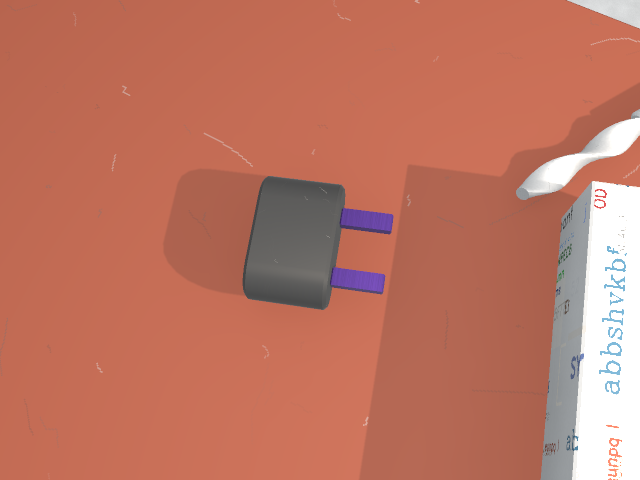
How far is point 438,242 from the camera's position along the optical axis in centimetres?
24.3

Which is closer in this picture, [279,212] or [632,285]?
[632,285]

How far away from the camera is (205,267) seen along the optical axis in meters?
0.246

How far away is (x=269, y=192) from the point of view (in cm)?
22.9

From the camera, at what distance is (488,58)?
0.865 ft

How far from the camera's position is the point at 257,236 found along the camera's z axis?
0.736ft

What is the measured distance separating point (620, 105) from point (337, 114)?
4.27 inches

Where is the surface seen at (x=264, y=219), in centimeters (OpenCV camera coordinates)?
(-1.9, -0.7, 22.6)

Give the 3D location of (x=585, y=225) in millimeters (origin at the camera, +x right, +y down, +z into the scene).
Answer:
(83, -5, 208)

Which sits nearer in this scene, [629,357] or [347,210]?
[629,357]

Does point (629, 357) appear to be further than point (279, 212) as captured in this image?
No

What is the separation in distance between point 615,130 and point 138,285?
18.5cm

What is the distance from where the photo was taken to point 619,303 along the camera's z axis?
0.639 feet

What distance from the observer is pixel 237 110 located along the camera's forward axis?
26.5 cm

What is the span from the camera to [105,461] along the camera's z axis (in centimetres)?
22.8

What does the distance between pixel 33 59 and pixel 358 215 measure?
158mm

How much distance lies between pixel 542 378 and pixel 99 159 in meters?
0.186
